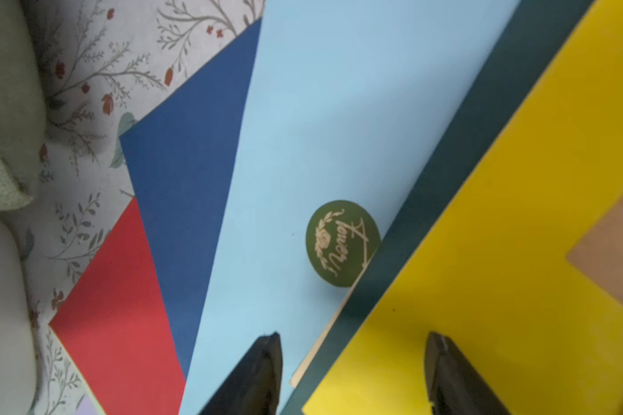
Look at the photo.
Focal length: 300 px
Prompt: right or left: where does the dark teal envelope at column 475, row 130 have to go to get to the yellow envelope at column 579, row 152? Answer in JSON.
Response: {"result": "right"}

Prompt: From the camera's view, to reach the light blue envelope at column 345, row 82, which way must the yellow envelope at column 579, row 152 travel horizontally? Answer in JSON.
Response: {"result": "left"}

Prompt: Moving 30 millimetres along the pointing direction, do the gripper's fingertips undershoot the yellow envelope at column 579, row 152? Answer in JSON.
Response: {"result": false}

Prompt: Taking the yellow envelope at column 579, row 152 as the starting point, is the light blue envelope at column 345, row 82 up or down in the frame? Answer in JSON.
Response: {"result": "up"}

